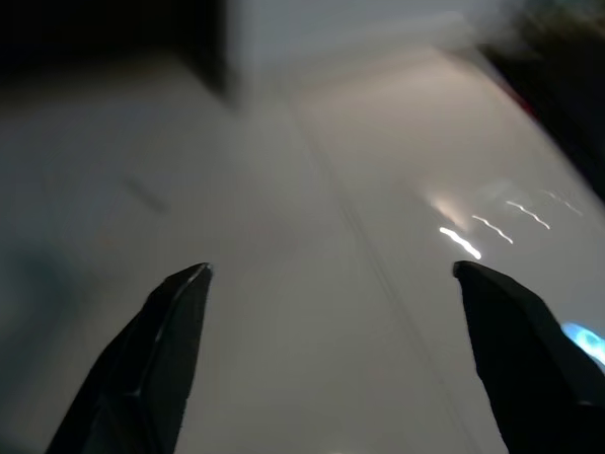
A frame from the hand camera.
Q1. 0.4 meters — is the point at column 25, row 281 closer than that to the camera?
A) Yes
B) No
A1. B

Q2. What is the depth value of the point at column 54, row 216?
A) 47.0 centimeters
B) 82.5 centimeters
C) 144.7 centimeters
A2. B

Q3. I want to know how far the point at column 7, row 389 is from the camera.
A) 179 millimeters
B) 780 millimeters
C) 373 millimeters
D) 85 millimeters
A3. B

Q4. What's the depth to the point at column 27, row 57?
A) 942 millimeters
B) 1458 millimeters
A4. A

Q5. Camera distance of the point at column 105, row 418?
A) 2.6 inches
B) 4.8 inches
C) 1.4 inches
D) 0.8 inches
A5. A

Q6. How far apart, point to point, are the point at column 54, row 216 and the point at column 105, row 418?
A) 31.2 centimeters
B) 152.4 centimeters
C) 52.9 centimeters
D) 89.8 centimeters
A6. D

